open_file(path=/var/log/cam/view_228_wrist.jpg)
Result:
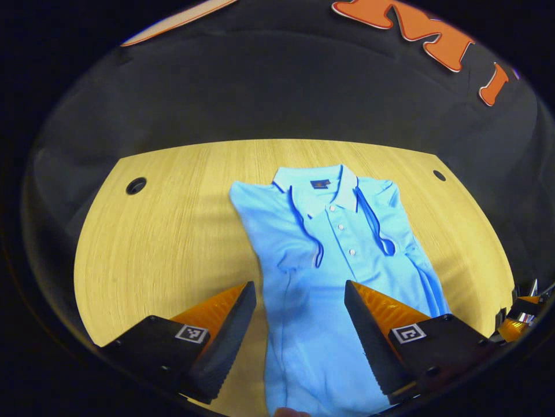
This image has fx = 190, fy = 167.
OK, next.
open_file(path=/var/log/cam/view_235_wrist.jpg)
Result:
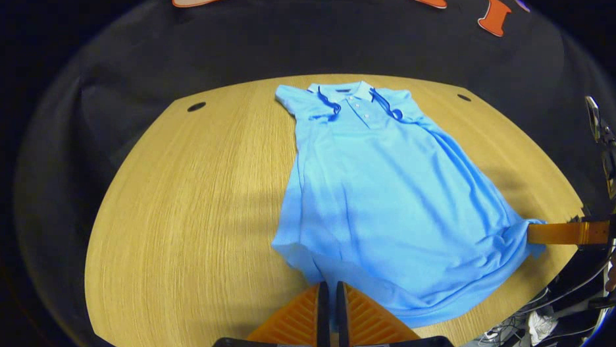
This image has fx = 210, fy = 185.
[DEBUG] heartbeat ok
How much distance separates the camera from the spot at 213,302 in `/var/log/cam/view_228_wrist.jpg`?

approx. 11.2 cm

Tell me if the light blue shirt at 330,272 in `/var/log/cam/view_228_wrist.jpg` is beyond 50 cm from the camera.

nope

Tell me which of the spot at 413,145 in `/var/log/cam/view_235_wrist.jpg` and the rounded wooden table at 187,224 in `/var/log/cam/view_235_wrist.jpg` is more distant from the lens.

the spot at 413,145 in `/var/log/cam/view_235_wrist.jpg`

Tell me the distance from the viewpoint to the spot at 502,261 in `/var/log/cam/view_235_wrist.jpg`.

approx. 14.5 cm

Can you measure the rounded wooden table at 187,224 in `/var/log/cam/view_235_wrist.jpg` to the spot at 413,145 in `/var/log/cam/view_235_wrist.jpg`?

approx. 37.1 cm

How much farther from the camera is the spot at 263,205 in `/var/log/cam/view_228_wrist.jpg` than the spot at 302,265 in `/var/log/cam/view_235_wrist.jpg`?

11.0 cm

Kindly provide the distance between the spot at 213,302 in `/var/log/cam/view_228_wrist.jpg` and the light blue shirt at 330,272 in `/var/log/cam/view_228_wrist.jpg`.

approx. 17.2 cm

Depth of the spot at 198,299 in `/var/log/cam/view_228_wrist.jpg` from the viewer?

approx. 20.1 cm

